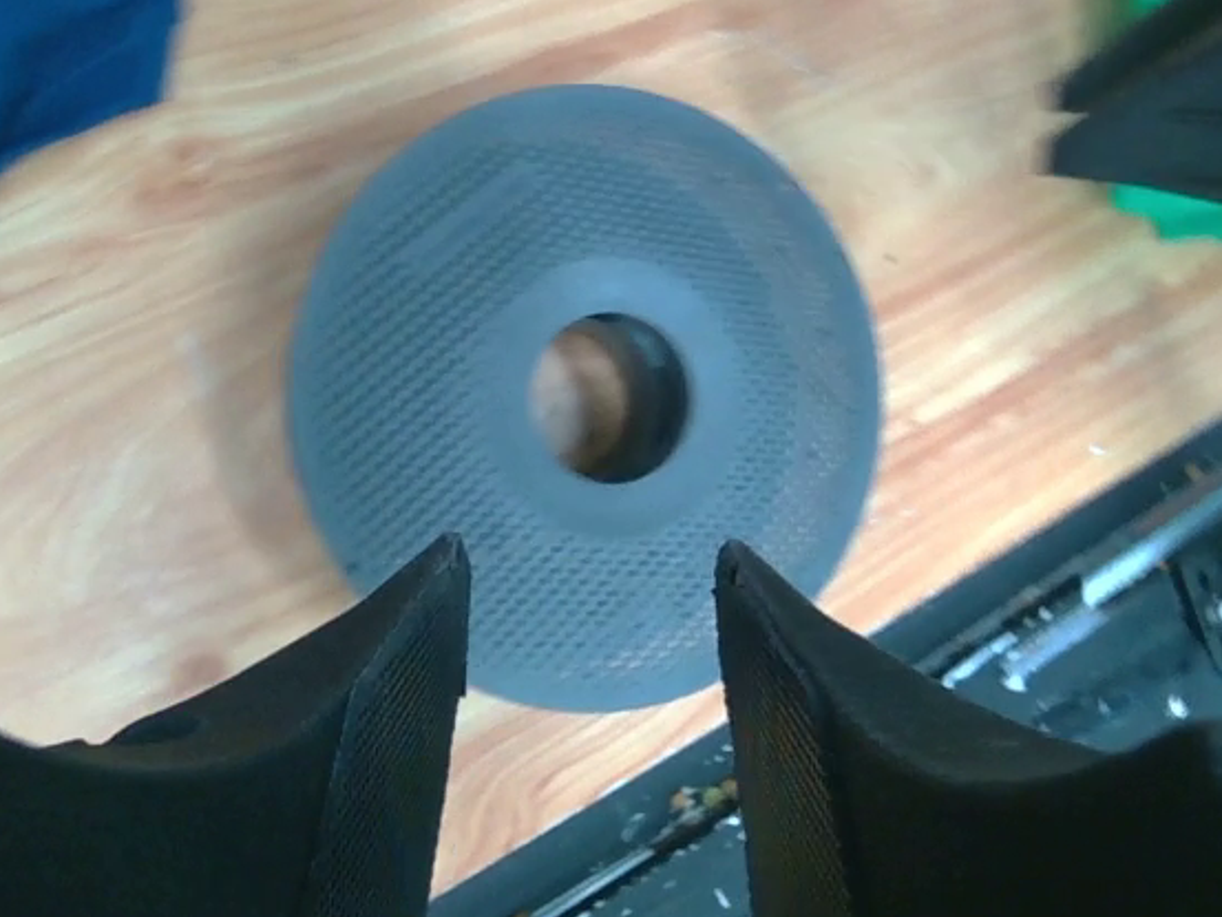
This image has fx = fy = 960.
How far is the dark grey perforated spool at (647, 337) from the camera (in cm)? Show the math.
Real span ≈ 19.5 cm
Opposite edges: (358, 589), (807, 199)
Span in the image = √((807 - 358)² + (589 - 199)²) = 595 px
Distance from the camera = focal length · real span / span in the image = 960 · 19.5 / 595 = 31.5 cm
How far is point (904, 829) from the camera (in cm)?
5.7
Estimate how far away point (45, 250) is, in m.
0.311
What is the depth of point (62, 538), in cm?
31.2
